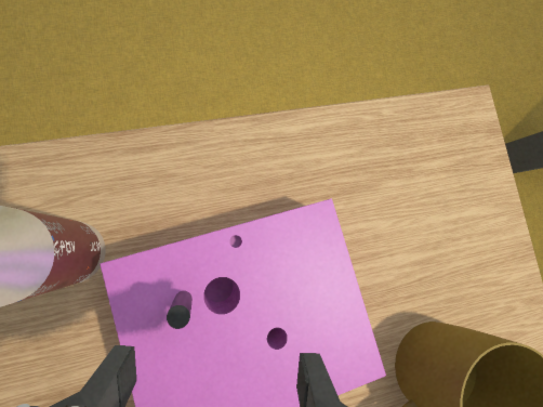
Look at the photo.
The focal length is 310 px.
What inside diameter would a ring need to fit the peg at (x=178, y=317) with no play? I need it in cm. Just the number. 1.4
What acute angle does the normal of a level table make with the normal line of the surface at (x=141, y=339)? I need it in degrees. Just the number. 0
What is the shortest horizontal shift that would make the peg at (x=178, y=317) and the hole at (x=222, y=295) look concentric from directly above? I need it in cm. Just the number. 3.0
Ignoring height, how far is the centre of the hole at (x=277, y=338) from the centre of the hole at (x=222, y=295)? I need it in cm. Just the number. 5.6
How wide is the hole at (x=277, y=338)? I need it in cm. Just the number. 1.7
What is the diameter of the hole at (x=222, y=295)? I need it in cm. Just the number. 2.9
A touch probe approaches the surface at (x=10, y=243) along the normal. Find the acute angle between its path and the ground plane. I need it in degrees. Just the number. 24
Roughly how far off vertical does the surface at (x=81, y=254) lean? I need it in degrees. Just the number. 0
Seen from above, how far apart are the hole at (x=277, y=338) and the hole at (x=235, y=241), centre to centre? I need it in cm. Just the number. 8.3
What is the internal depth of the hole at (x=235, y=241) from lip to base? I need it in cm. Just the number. 0.9
